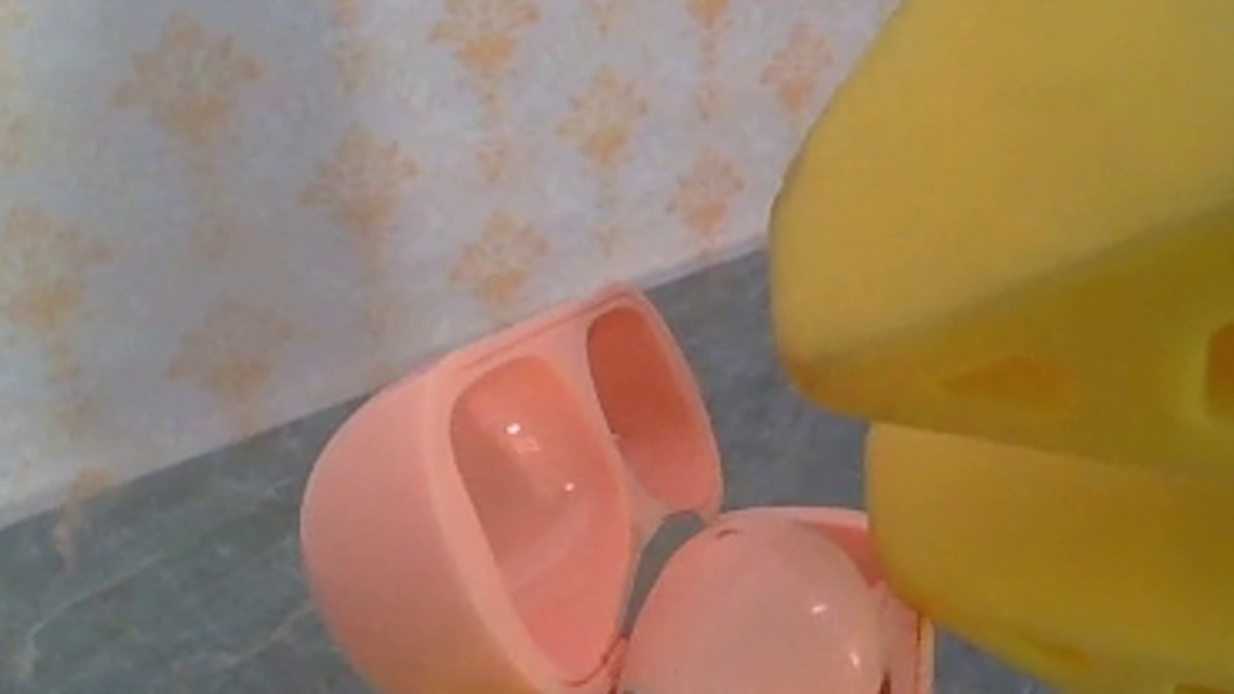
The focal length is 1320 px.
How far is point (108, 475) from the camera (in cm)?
56.3
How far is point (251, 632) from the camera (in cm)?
48.6
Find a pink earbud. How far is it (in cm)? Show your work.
Location: (752, 662)
Endpoints: (625, 657), (882, 657)
Size in pixels = 882 - 625 = 257 px
True size ≈ 1.4 cm
Depth = focal length × true size / size in pixels = 1320 × 1.4 / 257 = 7.2 cm
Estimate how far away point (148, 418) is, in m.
0.57
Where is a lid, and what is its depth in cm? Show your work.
Location: (428, 472)
Endpoints: (440, 361), (606, 692)
Size in pixels = √((606 - 440)² + (692 - 361)²) = 370 px
True size ≈ 2.0 cm
Depth = focal length × true size / size in pixels = 1320 × 2.0 / 370 = 7.1 cm
